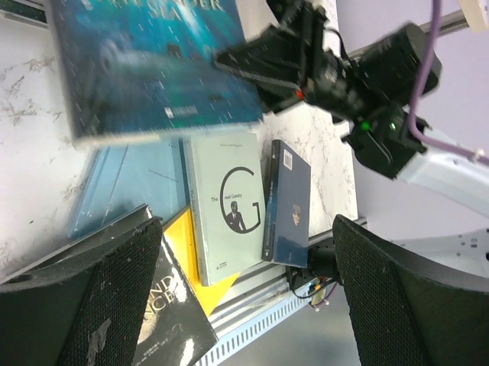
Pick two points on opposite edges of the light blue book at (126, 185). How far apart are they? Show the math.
True size ≈ 13.5 cm
Edge pixels: (81, 195), (184, 174)
Apparent size = √((184 − 81)² + (195 − 174)²) = 105 px
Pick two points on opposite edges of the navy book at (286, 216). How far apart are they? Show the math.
True size ≈ 21.4 cm
Edge pixels: (284, 263), (291, 149)
Apparent size = √((291 − 284)² + (263 − 149)²) = 114 px
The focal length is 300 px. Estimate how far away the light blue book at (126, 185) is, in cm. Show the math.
Depth = focal length × true size / apparent size = 300 × 13.5 / 105 = 38.6 cm
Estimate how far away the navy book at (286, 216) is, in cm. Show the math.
Depth = focal length × true size / apparent size = 300 × 21.4 / 114 = 56.3 cm
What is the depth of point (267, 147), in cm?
58.8
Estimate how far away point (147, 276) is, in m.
0.13
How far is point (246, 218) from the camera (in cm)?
47.6
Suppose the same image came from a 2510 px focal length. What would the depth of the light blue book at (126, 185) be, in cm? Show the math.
Depth = focal length × true size / apparent size = 2510 × 13.5 / 105 = 322.7 cm
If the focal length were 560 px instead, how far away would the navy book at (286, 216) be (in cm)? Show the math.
Depth = focal length × true size / apparent size = 560 × 21.4 / 114 = 105.1 cm
